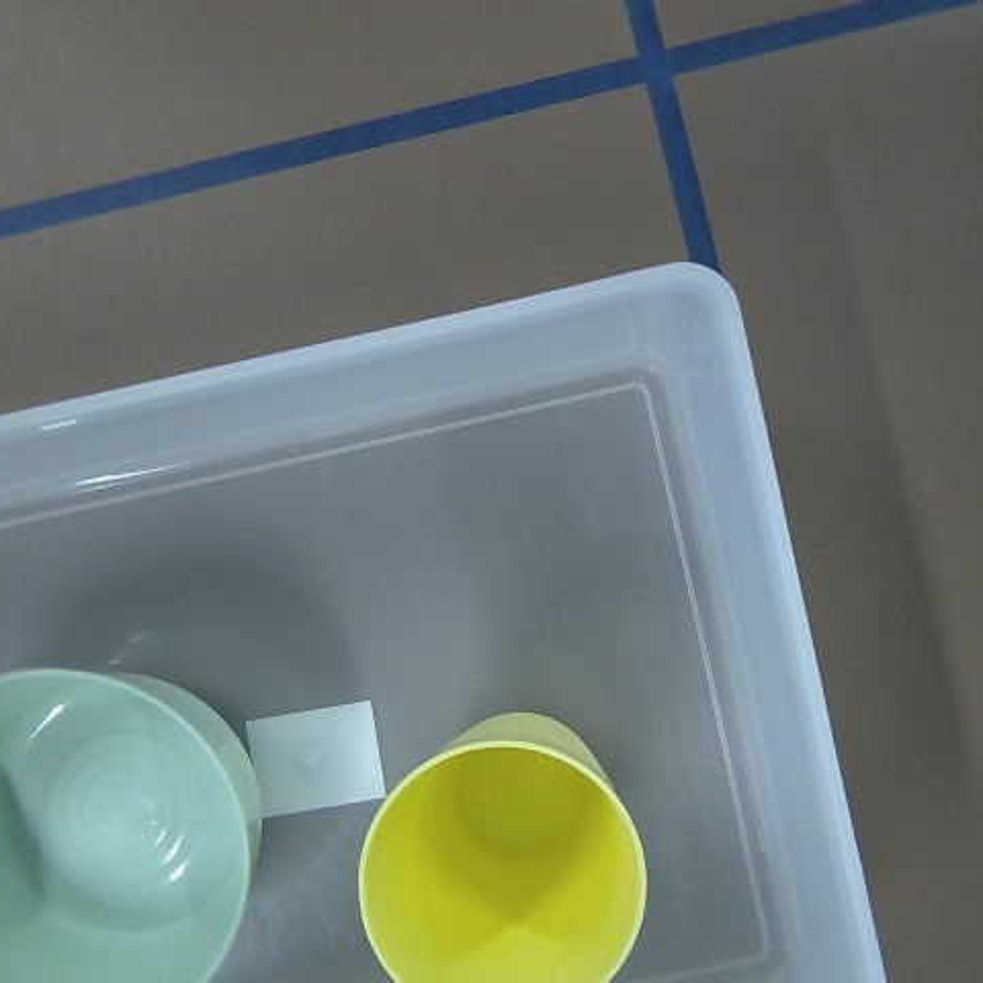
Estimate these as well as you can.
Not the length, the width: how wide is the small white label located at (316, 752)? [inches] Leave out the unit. 1.7
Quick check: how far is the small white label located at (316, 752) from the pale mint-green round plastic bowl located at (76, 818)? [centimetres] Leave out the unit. 8.5
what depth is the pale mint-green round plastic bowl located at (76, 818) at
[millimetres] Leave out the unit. 333
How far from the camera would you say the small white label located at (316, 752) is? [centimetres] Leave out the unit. 33.9
